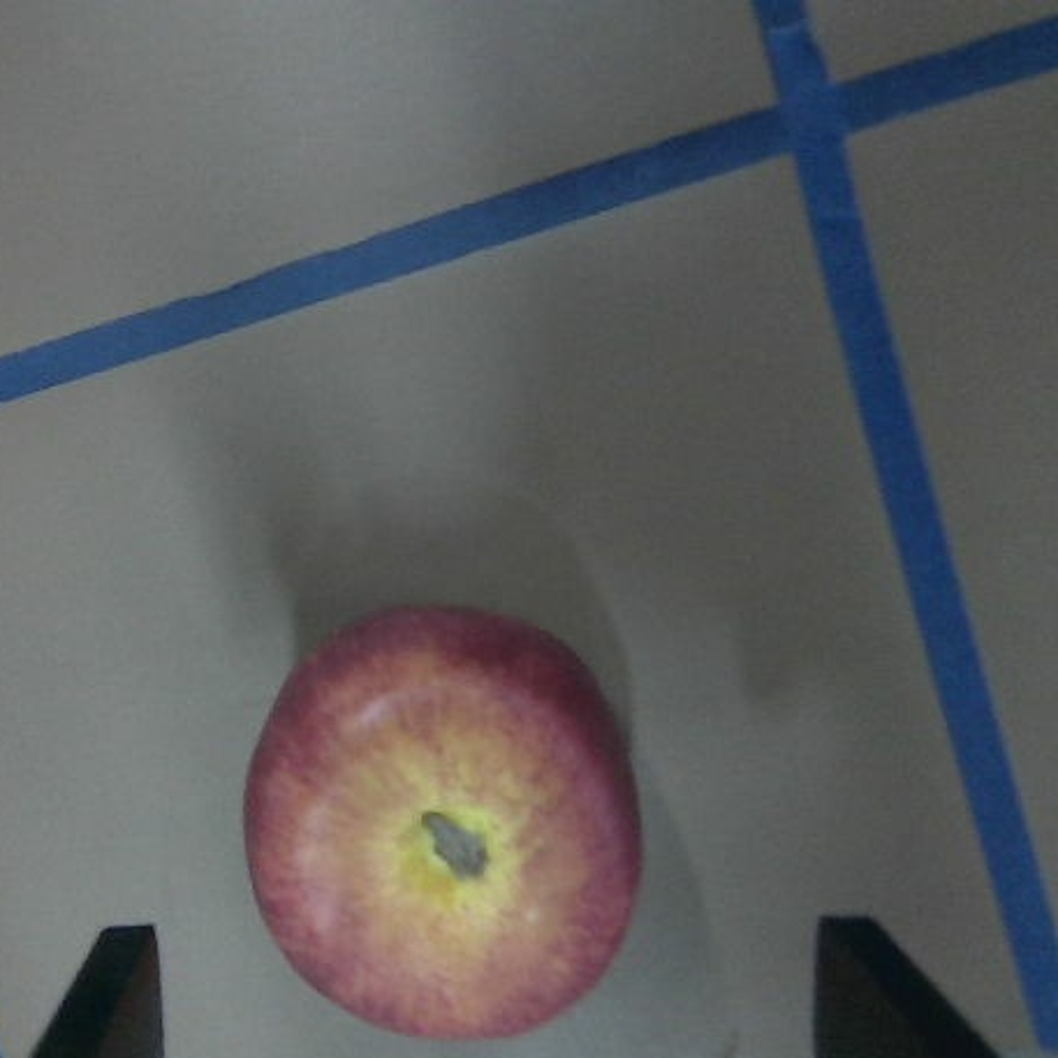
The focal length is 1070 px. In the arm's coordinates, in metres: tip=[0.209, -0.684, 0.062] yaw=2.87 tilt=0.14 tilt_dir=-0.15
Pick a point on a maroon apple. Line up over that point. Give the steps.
Maroon apple: pixel (445, 846)
Where the gripper would land: (489, 870)
Offset right in the picture ~ -0.007 m
Offset up in the picture ~ 0.004 m
Picture right, in the arm's axes = (cos(yaw), sin(yaw)) = (cos(2.87), sin(2.87)) = (-0.963, 0.268)
Picture up, in the arm's axes = (-sin(yaw), cos(yaw)) = (-0.268, -0.963)
Move = offset right * picture right + offset up * picture up = -0.007 * (-0.963, 0.268) + 0.004 * (-0.268, -0.963) = (0.006, -0.006) m
Target = tip + move = (0.209, -0.684) + (0.006, -0.006) = (0.215, -0.690) m
Distance to move = sqrt(0.006**2 + (-0.006)**2) = 0.008 m
Lined up already (within 0.02 m)? 0.008 < 0.02, so yes
